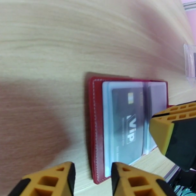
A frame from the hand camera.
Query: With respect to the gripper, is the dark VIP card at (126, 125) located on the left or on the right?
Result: right
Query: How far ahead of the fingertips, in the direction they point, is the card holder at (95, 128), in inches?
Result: approx. 1.2 in
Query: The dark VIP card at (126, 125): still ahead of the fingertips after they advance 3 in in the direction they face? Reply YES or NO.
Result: NO
